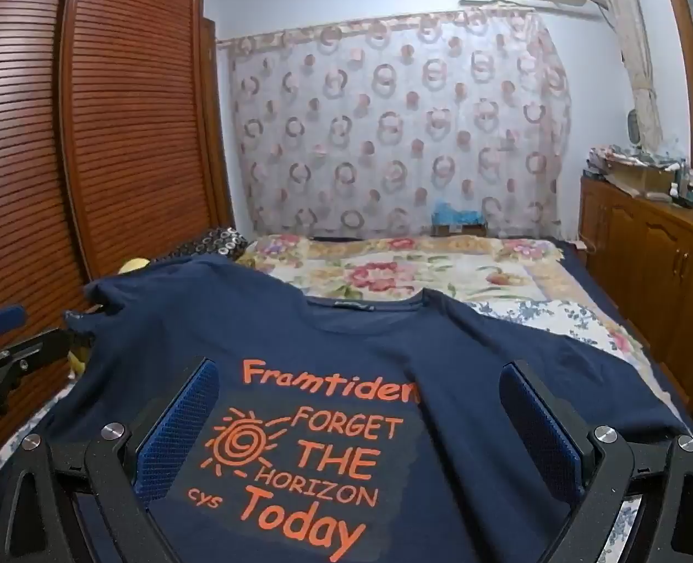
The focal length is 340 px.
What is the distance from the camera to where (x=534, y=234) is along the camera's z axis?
1970mm

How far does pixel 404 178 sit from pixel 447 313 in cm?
181.5

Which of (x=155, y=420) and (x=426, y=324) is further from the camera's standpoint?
(x=426, y=324)

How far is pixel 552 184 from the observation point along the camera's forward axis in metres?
1.822

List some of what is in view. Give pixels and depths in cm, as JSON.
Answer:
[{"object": "floral blanket", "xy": [423, 273], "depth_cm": 124.3}]

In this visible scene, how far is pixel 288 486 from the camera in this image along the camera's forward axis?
22.5cm

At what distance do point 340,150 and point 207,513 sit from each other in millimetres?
2158

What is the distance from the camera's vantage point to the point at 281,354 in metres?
0.389

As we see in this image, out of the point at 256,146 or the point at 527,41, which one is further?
the point at 256,146

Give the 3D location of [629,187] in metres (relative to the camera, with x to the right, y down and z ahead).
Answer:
(1.453, -0.459, 1.239)

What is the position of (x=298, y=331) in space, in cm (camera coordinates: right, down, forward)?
(-6.3, 6.4, 43.3)

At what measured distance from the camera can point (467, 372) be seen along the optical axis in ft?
1.060

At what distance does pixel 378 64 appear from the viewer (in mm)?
1814

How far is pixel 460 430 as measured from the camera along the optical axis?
24.5 centimetres

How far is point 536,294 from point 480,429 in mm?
912

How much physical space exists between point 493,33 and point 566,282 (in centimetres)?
162.5

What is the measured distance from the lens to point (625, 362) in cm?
27.6

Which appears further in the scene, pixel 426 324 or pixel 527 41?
pixel 527 41
